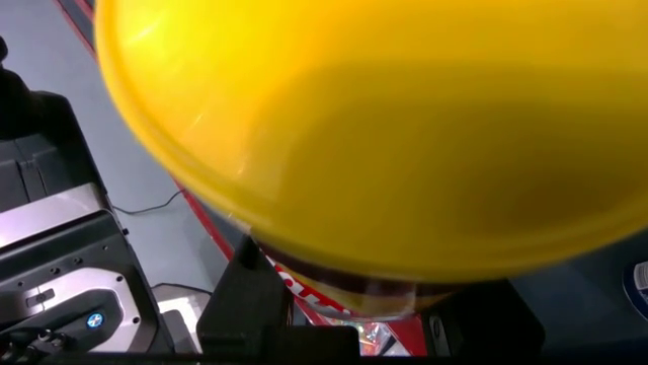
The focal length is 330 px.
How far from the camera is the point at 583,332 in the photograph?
27.1 centimetres

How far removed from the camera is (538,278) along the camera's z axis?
0.291m

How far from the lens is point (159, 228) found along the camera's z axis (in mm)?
1256

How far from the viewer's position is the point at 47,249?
477mm

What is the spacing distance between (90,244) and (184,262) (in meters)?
0.750

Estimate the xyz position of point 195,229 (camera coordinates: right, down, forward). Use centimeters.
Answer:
(-48.0, 17.4, 125.4)

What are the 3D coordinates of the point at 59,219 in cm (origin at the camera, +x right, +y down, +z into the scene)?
(-38.7, 5.2, 48.5)

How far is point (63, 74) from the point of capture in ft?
5.084

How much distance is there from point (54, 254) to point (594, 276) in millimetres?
660

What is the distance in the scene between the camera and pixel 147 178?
4.381ft

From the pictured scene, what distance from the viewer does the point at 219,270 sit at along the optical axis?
1193 mm

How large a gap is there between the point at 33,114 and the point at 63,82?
1335 millimetres

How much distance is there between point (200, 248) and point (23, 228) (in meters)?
0.782

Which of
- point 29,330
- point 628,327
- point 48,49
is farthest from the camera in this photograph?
point 48,49

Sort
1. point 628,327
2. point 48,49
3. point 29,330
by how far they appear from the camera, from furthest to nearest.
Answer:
point 48,49 > point 29,330 > point 628,327

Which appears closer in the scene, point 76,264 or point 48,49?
point 76,264

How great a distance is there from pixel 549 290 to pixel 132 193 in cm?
139.7

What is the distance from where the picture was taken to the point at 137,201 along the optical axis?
1.295 meters

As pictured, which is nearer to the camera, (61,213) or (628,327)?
(628,327)

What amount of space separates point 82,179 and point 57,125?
0.098 meters

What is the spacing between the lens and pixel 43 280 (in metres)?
0.467

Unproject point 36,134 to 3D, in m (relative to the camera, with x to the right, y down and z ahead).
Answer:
(-0.434, -0.075, 0.501)
